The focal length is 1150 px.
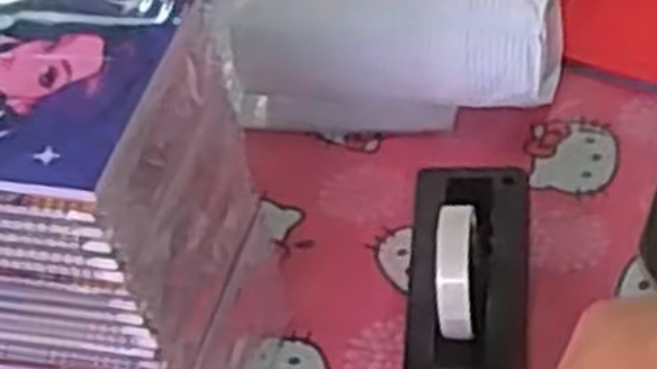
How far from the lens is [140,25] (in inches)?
23.99

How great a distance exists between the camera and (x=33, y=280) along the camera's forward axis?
59.6cm

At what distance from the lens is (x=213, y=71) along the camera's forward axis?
646 millimetres

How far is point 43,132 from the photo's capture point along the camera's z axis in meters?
0.57

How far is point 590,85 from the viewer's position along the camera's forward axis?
37.41 inches

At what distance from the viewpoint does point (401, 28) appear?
2.988ft

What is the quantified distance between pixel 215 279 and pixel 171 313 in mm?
61

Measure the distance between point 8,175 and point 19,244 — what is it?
0.135 ft

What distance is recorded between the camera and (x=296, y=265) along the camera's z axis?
2.839ft

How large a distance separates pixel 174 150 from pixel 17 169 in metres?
0.09

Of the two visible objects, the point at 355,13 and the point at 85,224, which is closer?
the point at 85,224

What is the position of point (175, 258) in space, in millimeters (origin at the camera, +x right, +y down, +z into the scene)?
(-83, 40, 638)

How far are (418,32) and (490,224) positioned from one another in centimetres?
22.0

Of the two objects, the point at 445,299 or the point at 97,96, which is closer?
the point at 97,96

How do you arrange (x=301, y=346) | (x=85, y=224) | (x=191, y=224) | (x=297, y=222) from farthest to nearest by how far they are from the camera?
1. (x=297, y=222)
2. (x=301, y=346)
3. (x=191, y=224)
4. (x=85, y=224)

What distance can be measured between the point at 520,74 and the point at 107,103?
0.40 metres

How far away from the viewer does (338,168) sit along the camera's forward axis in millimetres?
939

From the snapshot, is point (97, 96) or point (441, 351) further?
point (441, 351)

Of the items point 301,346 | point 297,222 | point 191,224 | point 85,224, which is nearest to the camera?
point 85,224

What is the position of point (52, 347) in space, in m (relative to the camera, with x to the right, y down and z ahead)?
(-0.153, 0.091, 0.659)

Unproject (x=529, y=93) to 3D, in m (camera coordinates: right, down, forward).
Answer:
(0.156, -0.071, 0.884)

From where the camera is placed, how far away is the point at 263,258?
0.76m

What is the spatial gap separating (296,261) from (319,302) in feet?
0.14
